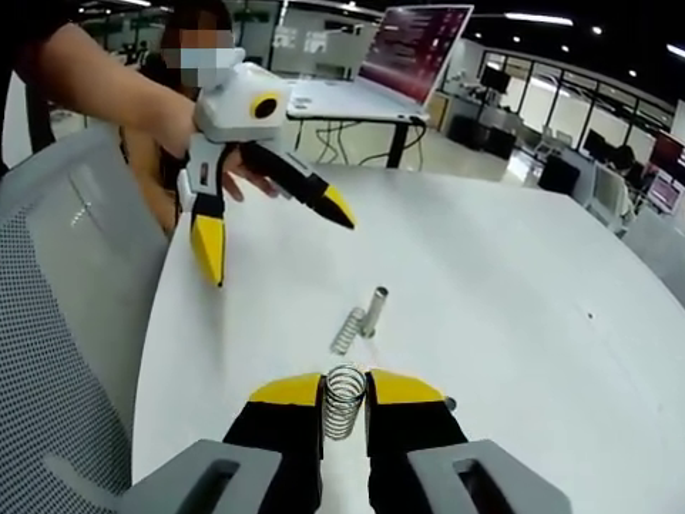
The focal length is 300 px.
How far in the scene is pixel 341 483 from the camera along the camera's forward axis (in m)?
0.169

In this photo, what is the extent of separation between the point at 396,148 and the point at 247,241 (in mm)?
523

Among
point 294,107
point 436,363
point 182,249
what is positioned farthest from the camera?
point 294,107

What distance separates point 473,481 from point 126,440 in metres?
0.255

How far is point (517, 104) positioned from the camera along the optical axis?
4.863 m

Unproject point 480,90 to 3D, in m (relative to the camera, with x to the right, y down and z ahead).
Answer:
(2.494, -2.931, 4.390)

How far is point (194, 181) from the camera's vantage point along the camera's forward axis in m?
0.204

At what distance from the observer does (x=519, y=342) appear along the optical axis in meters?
0.304

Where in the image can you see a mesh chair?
(10, 335)

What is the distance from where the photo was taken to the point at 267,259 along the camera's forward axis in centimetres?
34.7

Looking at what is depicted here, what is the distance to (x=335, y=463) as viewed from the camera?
181 mm

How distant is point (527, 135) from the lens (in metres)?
4.700

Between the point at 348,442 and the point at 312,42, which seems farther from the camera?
the point at 312,42

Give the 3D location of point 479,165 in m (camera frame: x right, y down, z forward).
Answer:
(1.955, -1.274, 3.854)

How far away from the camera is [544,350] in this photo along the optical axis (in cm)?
29.8

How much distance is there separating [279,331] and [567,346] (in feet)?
1.184

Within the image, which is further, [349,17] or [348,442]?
[349,17]
